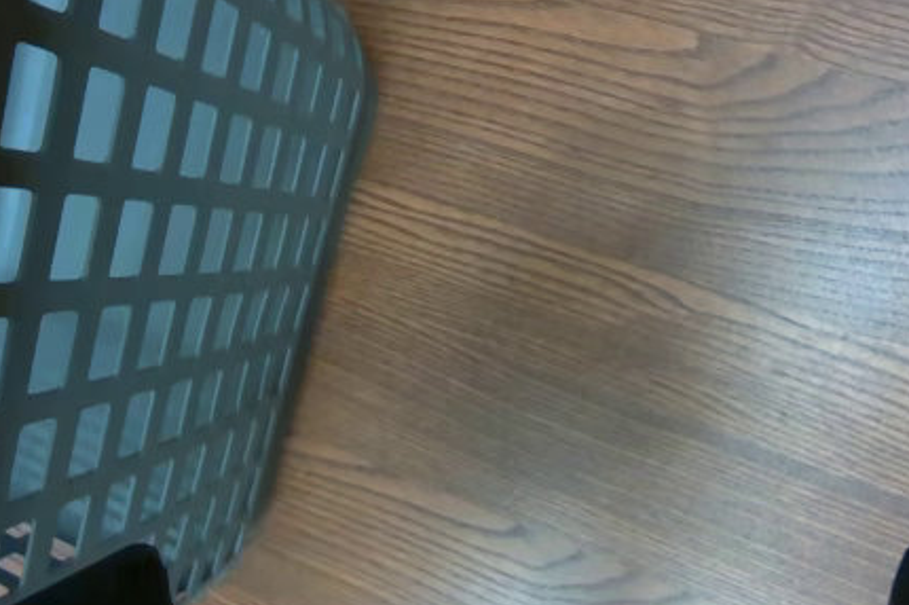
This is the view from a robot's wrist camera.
The distance from the gripper fingertips to the grey plastic lattice basket at pixel 140,96 is what? Answer in a sentence.
From the end effector fingertips to the grey plastic lattice basket at pixel 140,96 it is 192 millimetres.
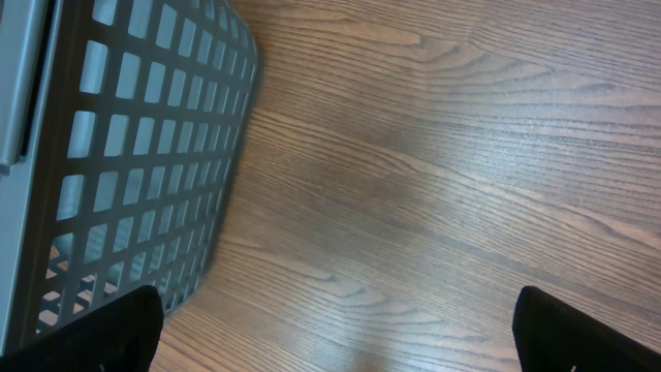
The distance from the gripper fingertips to the grey plastic lattice basket at pixel 136,68 is what? Answer in a sentence.
From the end effector fingertips to the grey plastic lattice basket at pixel 136,68 it is 186 millimetres.
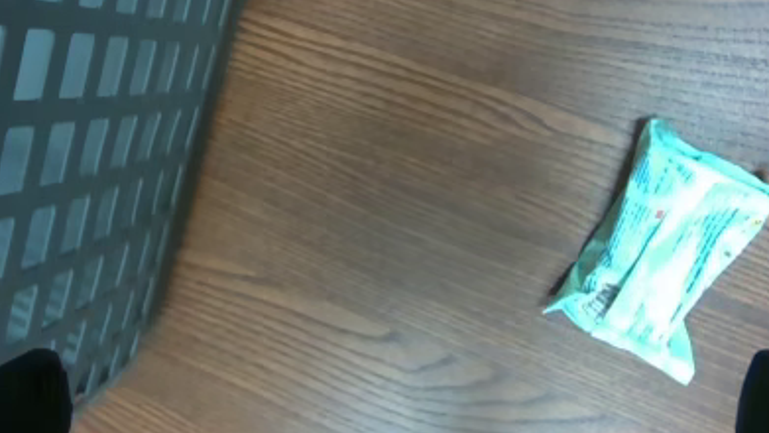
The distance from the gripper fingertips to the teal packet at pixel 689,215 is what? Answer in a sentence.
From the end effector fingertips to the teal packet at pixel 689,215 it is 293 millimetres.
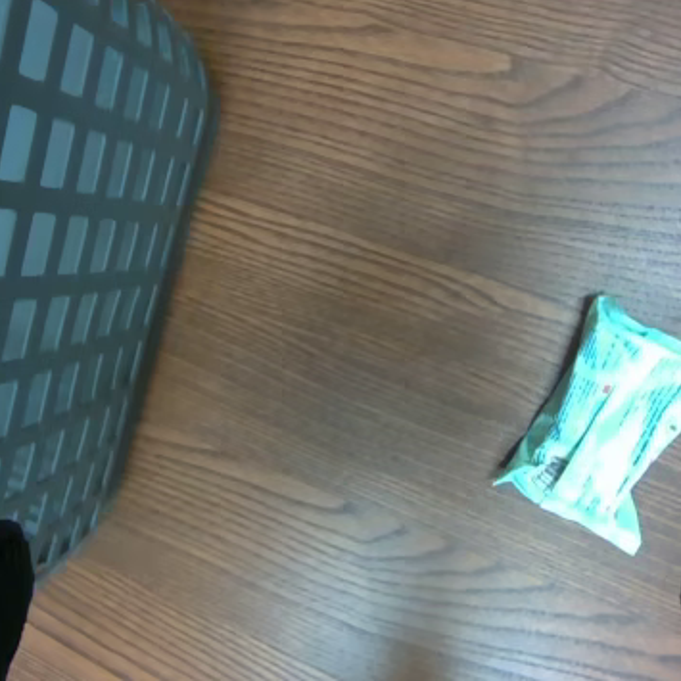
The distance from the gripper fingertips to the teal packet at pixel 632,394 is what? Answer in a sentence.
From the end effector fingertips to the teal packet at pixel 632,394 it is 292 millimetres.
